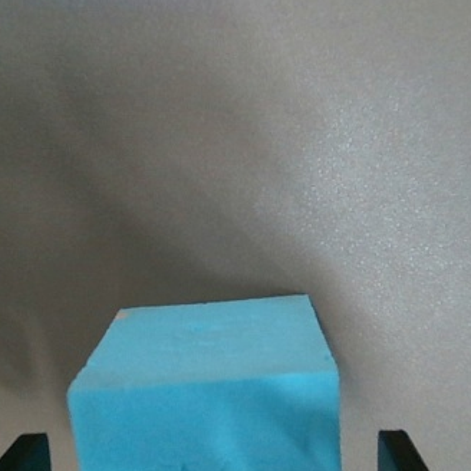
From where the picture was taken, the light blue block is about 12.3 centimeters away.
According to the wrist camera, the light blue block sits relative to the claw's center line at 2.7 centimeters up.
